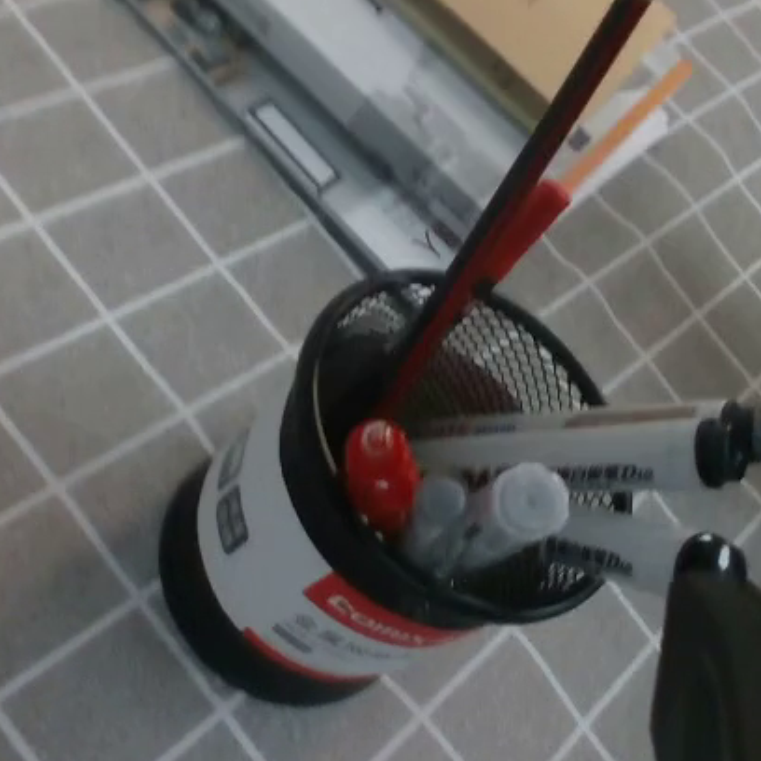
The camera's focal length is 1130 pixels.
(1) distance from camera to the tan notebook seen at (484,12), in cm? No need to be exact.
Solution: It's 45 centimetres away.
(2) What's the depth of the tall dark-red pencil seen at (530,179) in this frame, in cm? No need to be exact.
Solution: Close to 24 centimetres.
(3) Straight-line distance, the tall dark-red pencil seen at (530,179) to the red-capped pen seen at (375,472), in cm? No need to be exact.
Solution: 7 centimetres
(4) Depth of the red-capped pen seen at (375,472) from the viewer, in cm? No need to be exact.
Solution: Close to 23 centimetres.
